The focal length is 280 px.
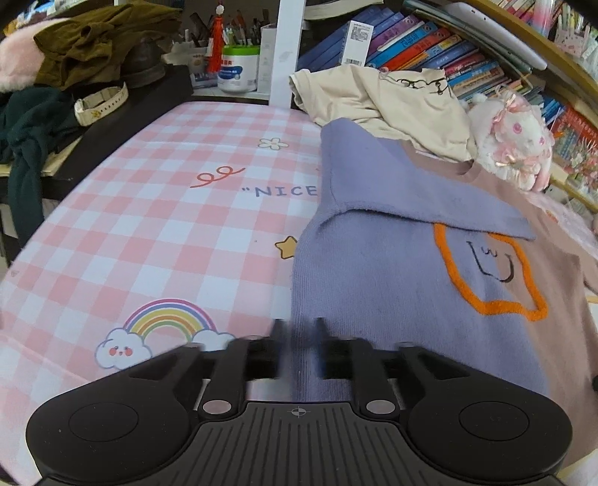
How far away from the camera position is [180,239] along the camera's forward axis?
0.697ft

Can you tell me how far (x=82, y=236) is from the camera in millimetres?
198

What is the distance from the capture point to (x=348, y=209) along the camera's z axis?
0.808 ft

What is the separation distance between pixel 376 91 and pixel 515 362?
42.0 centimetres

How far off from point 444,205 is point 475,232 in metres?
0.048

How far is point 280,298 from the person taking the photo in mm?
189

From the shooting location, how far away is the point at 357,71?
37.2 cm

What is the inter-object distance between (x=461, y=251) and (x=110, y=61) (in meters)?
0.527

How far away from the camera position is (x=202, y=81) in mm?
495

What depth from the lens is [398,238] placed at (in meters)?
0.237

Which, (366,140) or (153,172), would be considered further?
(366,140)

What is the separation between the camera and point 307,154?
332 mm

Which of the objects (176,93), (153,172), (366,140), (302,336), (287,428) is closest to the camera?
(287,428)

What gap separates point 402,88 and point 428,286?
37.9 centimetres

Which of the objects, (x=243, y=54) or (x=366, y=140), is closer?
(x=366, y=140)

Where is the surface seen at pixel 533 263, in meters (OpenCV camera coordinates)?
(0.282, 0.007, 0.250)

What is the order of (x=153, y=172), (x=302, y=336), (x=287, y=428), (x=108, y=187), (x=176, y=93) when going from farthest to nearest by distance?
1. (x=176, y=93)
2. (x=153, y=172)
3. (x=108, y=187)
4. (x=302, y=336)
5. (x=287, y=428)

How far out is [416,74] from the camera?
1.330 feet

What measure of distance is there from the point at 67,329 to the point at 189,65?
583 mm

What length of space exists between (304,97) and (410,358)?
0.427 m

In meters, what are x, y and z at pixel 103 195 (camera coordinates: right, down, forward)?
(-0.208, -0.066, 0.238)

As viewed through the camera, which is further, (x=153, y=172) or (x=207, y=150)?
(x=207, y=150)

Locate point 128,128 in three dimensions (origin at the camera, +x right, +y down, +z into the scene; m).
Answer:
(-0.249, -0.187, 0.318)
